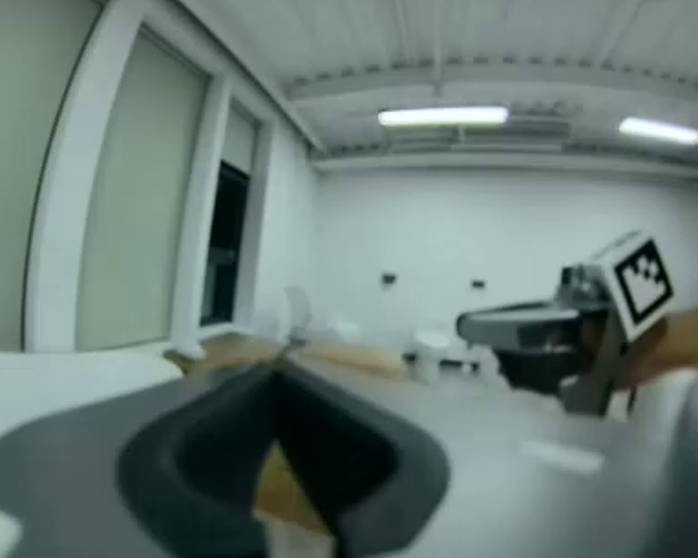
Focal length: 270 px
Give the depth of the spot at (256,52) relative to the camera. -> 1.645 meters
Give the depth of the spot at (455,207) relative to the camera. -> 3.492 meters
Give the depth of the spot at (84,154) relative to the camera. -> 0.807 meters
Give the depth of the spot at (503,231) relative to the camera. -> 3.398 meters
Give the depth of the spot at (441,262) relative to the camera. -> 3.547 meters
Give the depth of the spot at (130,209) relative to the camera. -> 1.261 meters
